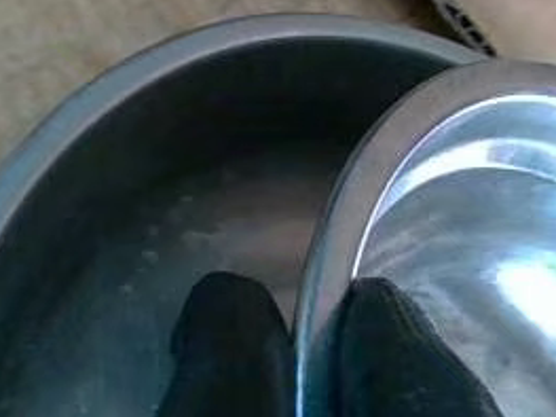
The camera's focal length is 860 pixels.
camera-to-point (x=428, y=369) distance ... 7.7cm.
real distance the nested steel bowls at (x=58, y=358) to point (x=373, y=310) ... 5.6cm.
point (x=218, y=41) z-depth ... 12.4cm.
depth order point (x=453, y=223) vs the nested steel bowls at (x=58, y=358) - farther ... Point (x=453, y=223).
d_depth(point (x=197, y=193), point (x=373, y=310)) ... 4.9cm.
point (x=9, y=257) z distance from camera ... 10.8cm.
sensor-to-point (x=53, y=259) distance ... 11.9cm.
